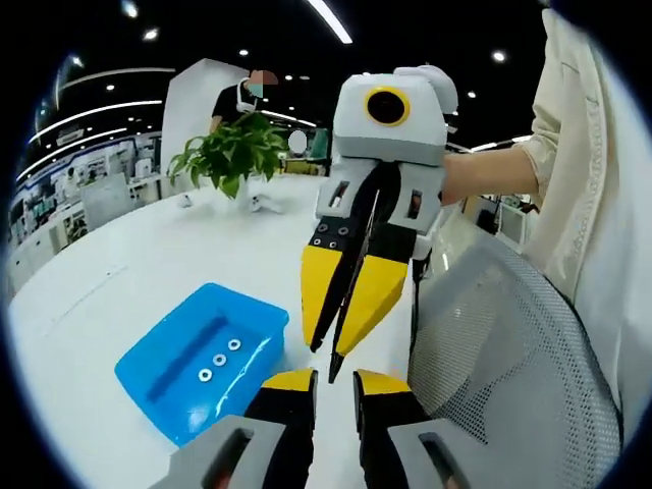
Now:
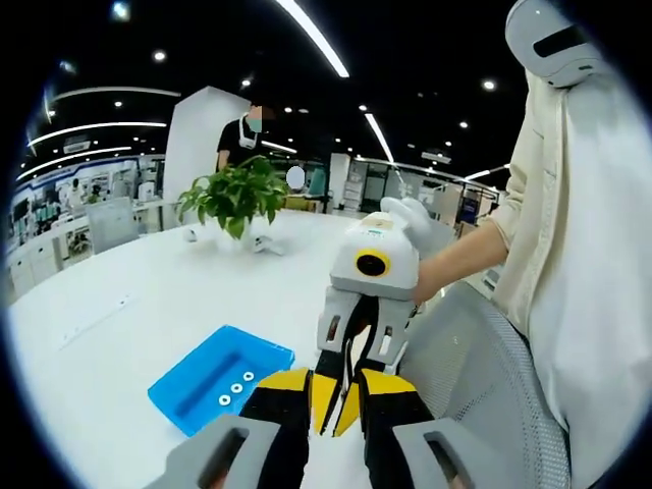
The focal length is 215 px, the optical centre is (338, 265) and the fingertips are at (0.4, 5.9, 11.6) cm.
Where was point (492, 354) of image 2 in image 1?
[527, 318]
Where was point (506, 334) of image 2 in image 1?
[545, 294]
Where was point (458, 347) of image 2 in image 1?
[486, 310]
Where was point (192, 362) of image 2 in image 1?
[165, 329]
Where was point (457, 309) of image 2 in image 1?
[483, 264]
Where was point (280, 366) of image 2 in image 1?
[272, 328]
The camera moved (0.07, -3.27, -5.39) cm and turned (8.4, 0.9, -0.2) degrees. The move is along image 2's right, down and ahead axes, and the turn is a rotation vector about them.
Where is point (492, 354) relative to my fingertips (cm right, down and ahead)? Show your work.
Match in image 1: (527, 318)
Lens distortion: too large to triangulate
Depth by eye ≈ 19.3 cm
Right of the camera ≈ 18.5 cm
Down from the camera ≈ 10.6 cm
Offset = (right, down, depth) - fingertips = (18.5, 10.6, 19.3) - (0.4, 5.9, 11.6) = (18.1, 4.7, 7.7) cm
If I closed now, would that point be between the fingertips? no
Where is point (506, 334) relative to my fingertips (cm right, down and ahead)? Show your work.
Match in image 1: (545, 294)
Lens distortion: too large to triangulate
Depth by eye ≈ 18.4 cm
Right of the camera ≈ 19.6 cm
Down from the camera ≈ 8.1 cm
Offset = (right, down, depth) - fingertips = (19.6, 8.1, 18.4) - (0.4, 5.9, 11.6) = (19.2, 2.2, 6.8) cm
If I closed now, would that point be between the fingertips? no
